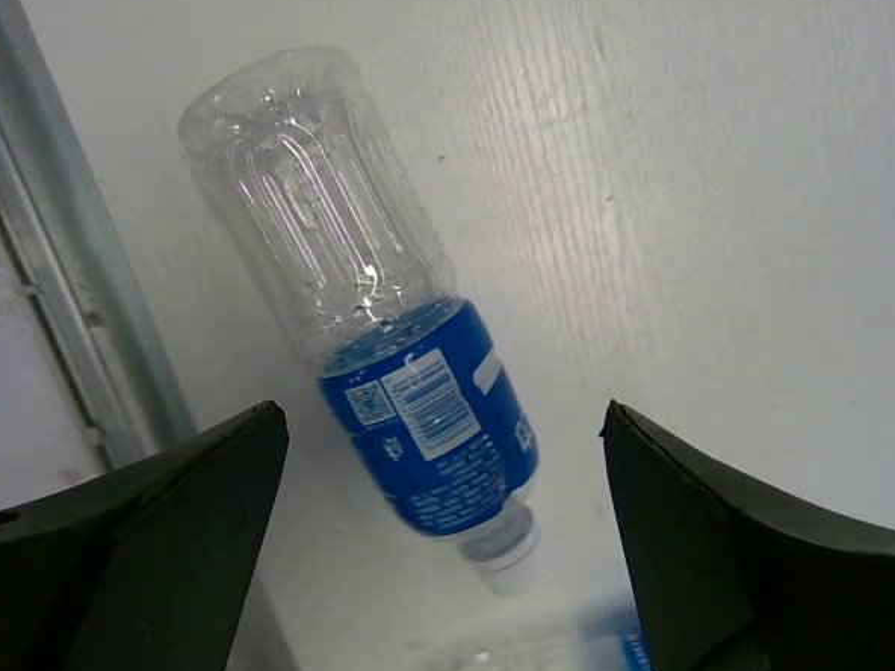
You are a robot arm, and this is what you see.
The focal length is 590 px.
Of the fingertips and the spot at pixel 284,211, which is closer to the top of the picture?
the spot at pixel 284,211

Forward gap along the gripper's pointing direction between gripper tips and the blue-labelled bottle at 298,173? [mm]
121

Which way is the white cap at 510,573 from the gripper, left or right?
right

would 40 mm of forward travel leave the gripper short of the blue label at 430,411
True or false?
false

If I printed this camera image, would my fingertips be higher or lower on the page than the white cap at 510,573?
higher

